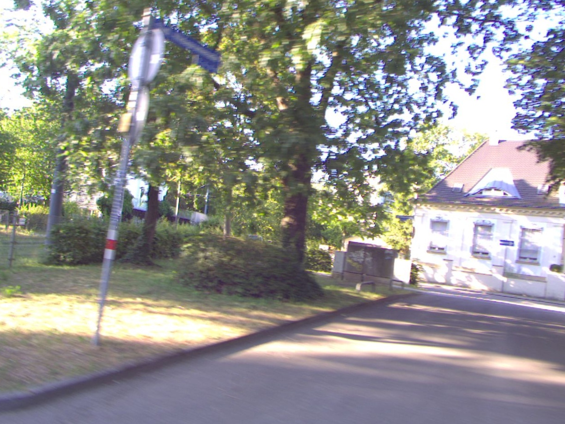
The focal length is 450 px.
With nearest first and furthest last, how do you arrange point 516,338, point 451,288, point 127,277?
1. point 516,338
2. point 127,277
3. point 451,288

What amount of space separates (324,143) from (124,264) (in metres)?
7.52

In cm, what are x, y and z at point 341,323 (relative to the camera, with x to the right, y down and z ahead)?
(111, 201, 840)

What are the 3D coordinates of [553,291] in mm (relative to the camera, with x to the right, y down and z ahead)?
(14972, 4225, 25094)

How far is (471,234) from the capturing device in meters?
30.3

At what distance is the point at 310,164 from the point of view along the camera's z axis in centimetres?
918

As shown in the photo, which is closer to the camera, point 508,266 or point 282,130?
point 282,130

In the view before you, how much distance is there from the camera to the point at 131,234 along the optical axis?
1622cm

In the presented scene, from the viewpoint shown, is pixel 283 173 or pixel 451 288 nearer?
pixel 283 173

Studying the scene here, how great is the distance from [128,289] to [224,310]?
2.43 meters

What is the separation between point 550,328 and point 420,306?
310 centimetres

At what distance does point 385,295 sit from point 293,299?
4.70 m

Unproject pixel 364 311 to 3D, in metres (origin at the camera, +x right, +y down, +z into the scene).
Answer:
(1.87, 2.19, 10.26)

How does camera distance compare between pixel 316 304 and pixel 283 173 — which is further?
pixel 316 304

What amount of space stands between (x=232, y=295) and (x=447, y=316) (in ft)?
17.9

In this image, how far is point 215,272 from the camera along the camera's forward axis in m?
9.71

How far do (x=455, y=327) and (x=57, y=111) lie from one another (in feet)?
39.2

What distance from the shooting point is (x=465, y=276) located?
89.7 ft

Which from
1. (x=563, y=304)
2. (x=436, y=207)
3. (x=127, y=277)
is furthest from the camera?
(x=436, y=207)

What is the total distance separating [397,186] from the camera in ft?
55.5

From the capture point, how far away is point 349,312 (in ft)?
31.9

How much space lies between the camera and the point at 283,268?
32.4 feet

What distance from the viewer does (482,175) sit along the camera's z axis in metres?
33.5
